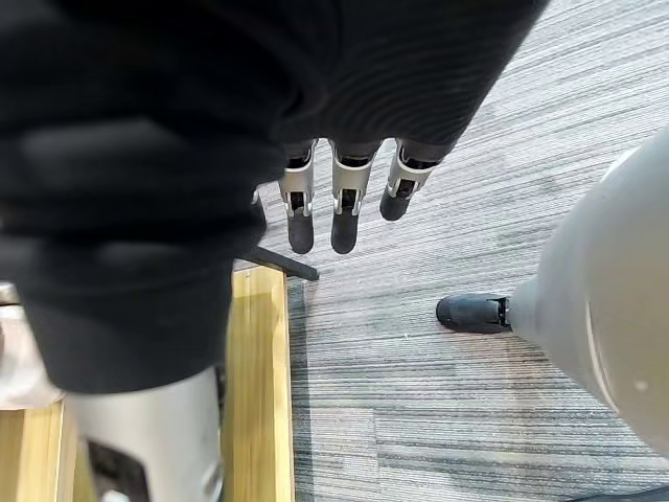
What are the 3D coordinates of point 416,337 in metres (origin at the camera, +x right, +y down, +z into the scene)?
(0.164, 0.135, 0.569)

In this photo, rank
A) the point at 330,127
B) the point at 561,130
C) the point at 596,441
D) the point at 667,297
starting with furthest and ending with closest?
the point at 561,130
the point at 596,441
the point at 667,297
the point at 330,127

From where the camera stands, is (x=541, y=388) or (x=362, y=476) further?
(x=362, y=476)

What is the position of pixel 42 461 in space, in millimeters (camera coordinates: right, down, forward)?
(-264, 186, 288)

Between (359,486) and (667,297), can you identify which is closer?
(667,297)

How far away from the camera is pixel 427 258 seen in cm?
58.3

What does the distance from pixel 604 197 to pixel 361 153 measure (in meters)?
0.11

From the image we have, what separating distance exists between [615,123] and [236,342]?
74.5cm

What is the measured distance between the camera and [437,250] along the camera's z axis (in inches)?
22.72

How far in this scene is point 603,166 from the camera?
48.2 cm

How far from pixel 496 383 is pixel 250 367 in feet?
1.39

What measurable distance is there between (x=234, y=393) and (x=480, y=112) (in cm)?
70.0

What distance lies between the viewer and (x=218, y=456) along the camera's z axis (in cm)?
6.4

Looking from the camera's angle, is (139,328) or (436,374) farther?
(436,374)

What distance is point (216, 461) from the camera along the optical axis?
6.3 centimetres

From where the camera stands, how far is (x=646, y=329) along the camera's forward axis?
0.359ft

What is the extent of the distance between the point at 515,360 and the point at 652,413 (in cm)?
43.1

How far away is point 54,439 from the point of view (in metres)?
0.28

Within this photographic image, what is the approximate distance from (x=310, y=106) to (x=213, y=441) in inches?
2.67

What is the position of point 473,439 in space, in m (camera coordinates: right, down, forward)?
(0.233, 0.281, 0.500)

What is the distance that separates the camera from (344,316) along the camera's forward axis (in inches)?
25.29

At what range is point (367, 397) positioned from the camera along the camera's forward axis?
591 millimetres

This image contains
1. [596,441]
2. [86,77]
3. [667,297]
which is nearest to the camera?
[86,77]
